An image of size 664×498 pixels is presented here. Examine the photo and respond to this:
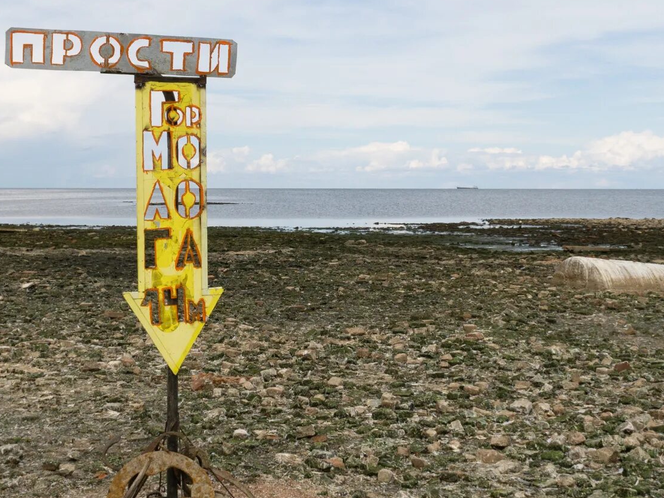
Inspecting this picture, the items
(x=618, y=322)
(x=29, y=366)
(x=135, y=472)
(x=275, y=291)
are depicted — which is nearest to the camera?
(x=135, y=472)

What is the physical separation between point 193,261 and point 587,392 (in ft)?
23.6

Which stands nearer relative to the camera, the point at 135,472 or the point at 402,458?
the point at 135,472

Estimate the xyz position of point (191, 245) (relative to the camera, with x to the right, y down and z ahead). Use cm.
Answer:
(-100, -3, 592)

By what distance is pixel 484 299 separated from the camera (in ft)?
65.0

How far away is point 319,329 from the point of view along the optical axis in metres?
15.8

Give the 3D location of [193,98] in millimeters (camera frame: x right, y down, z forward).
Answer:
(-961, -1037, 5749)

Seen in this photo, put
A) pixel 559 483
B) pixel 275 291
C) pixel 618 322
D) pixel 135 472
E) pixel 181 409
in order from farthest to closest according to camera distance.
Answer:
pixel 275 291
pixel 618 322
pixel 181 409
pixel 559 483
pixel 135 472

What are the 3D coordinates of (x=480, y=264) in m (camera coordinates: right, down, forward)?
(4.88, 0.53, 29.08)

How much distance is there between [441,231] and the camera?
5598 cm

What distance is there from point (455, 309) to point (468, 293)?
295cm

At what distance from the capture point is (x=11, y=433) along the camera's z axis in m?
9.29

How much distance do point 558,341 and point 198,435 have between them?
24.5 ft

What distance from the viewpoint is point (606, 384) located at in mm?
11844

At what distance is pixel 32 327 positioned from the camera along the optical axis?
15.2 m

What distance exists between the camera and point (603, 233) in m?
51.7

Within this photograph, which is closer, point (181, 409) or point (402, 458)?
point (402, 458)

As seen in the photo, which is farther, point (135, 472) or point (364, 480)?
point (364, 480)

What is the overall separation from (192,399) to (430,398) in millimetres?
3060

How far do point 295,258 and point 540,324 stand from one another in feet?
48.0

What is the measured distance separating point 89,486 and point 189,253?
3.19m

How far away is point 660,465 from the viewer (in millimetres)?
8684

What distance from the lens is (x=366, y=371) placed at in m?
12.5
